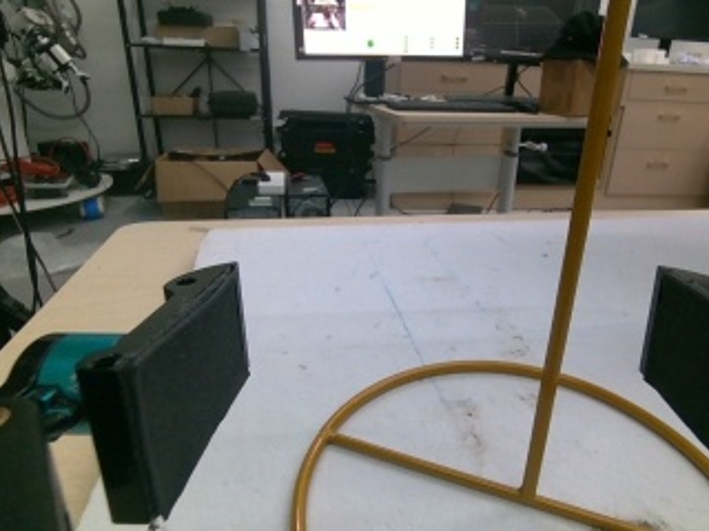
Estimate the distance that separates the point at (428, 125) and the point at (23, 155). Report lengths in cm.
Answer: They're about 215.6cm apart.
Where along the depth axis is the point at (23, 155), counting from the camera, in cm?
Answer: Around 256.0cm.
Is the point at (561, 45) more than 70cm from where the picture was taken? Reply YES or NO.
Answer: YES
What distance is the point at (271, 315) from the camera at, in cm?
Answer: It's roughly 30.1cm from the lens.
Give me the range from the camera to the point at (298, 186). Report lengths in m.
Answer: It's roughly 1.854m from the lens.
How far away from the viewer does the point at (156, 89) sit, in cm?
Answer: It's about 302.3cm away.
